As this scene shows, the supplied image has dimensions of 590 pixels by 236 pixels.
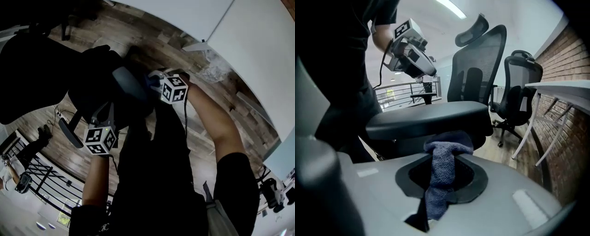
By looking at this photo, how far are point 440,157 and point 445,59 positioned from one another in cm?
404.3

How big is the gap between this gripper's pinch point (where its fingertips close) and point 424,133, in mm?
36

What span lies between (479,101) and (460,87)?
0.687ft

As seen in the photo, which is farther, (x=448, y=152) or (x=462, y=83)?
(x=462, y=83)

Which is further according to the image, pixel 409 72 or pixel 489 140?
pixel 489 140

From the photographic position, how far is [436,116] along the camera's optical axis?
8.9cm

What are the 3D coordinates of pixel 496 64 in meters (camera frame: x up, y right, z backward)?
(0.210, 0.208, -0.196)

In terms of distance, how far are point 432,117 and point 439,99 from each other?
3.803m

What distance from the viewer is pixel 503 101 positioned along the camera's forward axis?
0.615 metres

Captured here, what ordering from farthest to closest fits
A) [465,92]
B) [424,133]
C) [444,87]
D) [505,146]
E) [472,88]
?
[444,87]
[505,146]
[465,92]
[472,88]
[424,133]

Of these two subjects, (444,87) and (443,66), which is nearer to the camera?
(443,66)

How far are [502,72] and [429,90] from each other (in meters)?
2.369

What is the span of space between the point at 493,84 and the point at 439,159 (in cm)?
31.1

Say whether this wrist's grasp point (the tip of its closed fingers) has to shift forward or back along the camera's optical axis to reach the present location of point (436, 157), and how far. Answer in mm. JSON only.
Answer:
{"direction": "back", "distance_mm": 30}

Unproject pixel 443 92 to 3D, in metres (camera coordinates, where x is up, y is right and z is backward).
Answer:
(1.591, -0.033, -4.218)

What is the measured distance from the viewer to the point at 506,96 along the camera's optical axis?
1.881 ft

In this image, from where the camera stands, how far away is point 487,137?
90.0 cm

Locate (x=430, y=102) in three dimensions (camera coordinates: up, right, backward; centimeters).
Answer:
(13.7, -12.8, -65.2)

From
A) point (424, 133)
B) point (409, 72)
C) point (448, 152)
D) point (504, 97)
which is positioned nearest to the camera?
point (448, 152)

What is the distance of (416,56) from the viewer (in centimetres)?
13.3

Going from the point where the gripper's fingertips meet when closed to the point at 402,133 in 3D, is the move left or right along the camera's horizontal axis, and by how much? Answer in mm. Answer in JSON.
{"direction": "left", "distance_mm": 56}

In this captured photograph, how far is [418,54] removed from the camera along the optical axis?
5.12 inches

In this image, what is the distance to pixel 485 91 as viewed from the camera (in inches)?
10.12

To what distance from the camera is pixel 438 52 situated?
2.826 m

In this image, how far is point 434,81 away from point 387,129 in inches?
158.74

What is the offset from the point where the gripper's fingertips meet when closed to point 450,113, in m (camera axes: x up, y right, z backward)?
(0.059, 0.018, 0.000)

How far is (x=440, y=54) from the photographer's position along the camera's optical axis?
2.784 metres
